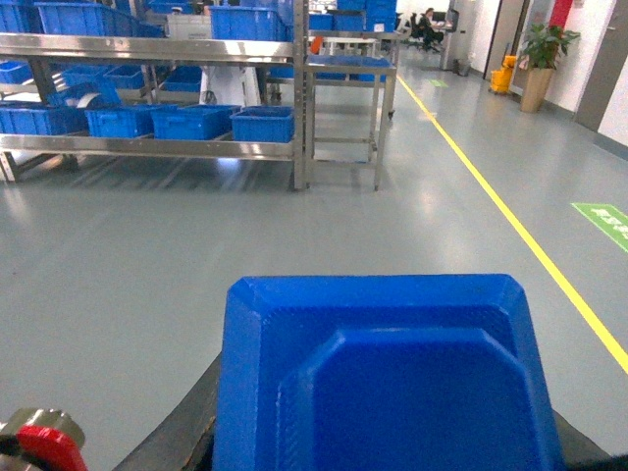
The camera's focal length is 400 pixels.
distance from camera to the point at x=261, y=142?
Answer:
2.38 metres.
distance from camera to the point at x=258, y=131?
Answer:
2.37 metres.
distance from camera to the point at x=11, y=164?
Answer:
2.59 metres.
distance from camera to the point at x=81, y=101?
Answer:
2.68 metres.
distance from camera to the point at x=302, y=125?
Answer:
2.45 metres.
